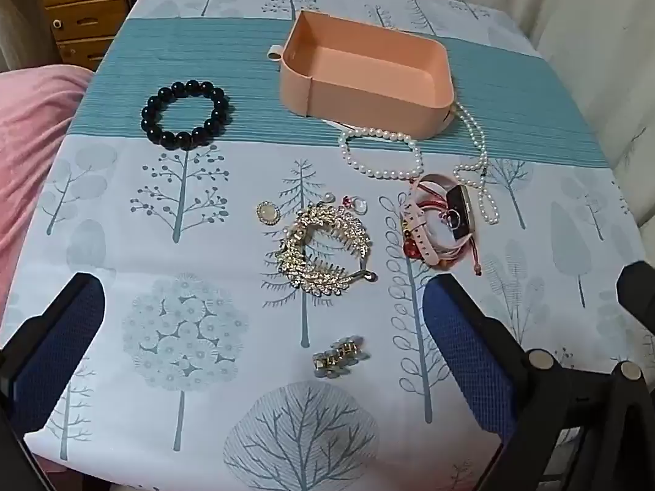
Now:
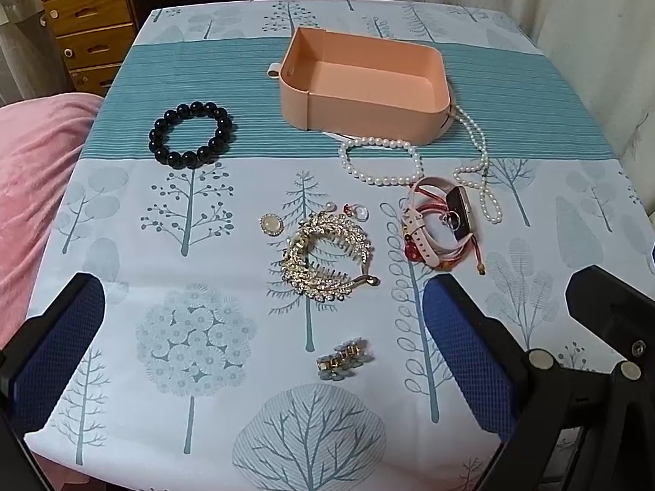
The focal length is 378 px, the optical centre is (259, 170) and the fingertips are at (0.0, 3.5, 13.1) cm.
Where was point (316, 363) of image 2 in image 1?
[312, 360]
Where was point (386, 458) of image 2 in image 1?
[378, 459]
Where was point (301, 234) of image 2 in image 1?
[299, 224]
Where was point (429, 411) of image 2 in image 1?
[422, 411]
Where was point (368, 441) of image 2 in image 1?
[362, 440]
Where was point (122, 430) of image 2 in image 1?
[109, 424]
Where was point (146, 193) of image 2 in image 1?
[137, 173]
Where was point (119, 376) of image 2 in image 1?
[104, 368]
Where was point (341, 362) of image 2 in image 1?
[338, 360]
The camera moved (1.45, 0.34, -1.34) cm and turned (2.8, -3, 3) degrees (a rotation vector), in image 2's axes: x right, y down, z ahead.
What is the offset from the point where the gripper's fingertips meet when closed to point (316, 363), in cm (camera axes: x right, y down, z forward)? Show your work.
Match in image 1: (312, 360)
Lens distortion: significant, but it mostly cancels in the depth
With the camera's turn undone = (312, 360) rotated by (-2.8, 3, -3) degrees = (345, 382)
Disparity in x = 345 - 316 = 29 px
Pixels from centre = 345 - 259 = 86 px
Depth = (focal length * move right - pixels from centre * move ahead) / disparity = (378 * 1.45 - 86 * (-1.34)) / 29 = (548.1 - (-115.24)) / 29 = 663.34 / 29 = 22.9 cm
Right of the camera ~ 3.8 cm
Down from the camera ~ 13.0 cm
From the fingertips = (right, down, depth) - fingertips = (3.8, 13.0, 22.9) - (0.0, 3.5, 13.1) = (3.8, 9.5, 9.8) cm
Is that point where the fingertips would close? no
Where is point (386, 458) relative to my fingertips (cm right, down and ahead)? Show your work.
Match in image 1: (378, 459)
Lens distortion: too large to triangulate
Depth ~ 18.3 cm
Right of the camera ~ 8.3 cm
Down from the camera ~ 18.9 cm
From the fingertips = (right, down, depth) - fingertips = (8.3, 18.9, 18.3) - (0.0, 3.5, 13.1) = (8.3, 15.4, 5.2) cm
Is that point where the fingertips would close? no
